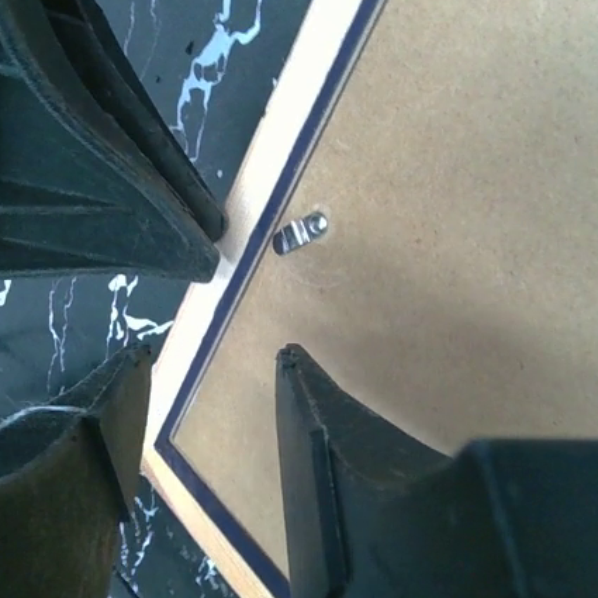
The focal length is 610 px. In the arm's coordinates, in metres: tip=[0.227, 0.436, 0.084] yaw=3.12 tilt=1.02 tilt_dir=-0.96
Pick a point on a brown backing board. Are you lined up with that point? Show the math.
Brown backing board: pixel (564, 280)
Where the gripper would land if lowered vertically: (338, 327)
Gap right in the image ≈ 0.065 m
Gap up in the image ≈ 0.019 m
Image right, in the arm's axes = (cos(yaw), sin(yaw)) = (cos(3.12), sin(3.12)) = (-1.000, 0.022)
Image up, in the arm's axes = (-sin(yaw), cos(yaw)) = (-0.022, -1.000)
Move = gap right × image right + gap up × image up = 0.065 × (-1.000, 0.022) + 0.019 × (-0.022, -1.000) = (-0.065, -0.018) m
Target = tip + move = (0.227, 0.436) + (-0.065, -0.018) = (0.162, 0.418) m
Length of the move = √((-0.065)² + (-0.018)²) = 0.067 m
Lined up (within 0.02 m)? 0.067 ≥ 0.02, so no
